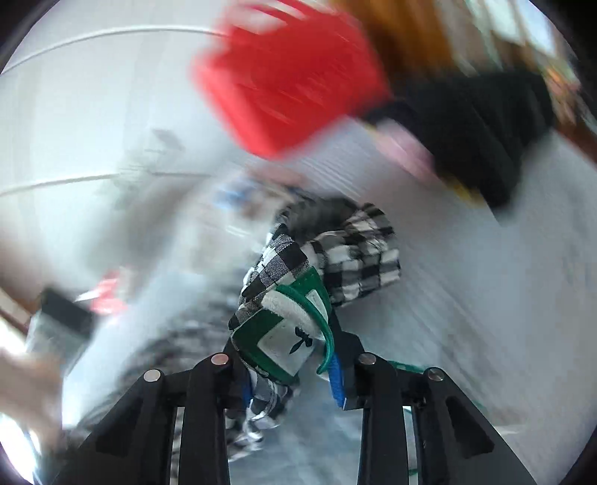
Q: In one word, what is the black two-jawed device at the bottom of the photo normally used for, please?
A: Gripping
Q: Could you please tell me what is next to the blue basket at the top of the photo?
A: The basket-like container at the top is actually red rather than blue, and a black item is next to it on the right.
Q: Find the distance between point (360,156) and the camera.
A: approx. 29.3 cm
Q: Distance of point (282,272) from the lens?
A: approx. 10.6 cm
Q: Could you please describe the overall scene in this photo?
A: A black two-fingered gripper is at a black-and-white checked cloth item with a green and white patch, above a pale grey surface. The background is blurry, with a bright container near the top, a dark item to the right and a white panelled surface to the left. Some other small items are scattered around, but they are too blurred to identify clearly.
Q: Which one is less deep in the scene, point (282,261) or the red basket at (283,82)?
A: point (282,261)
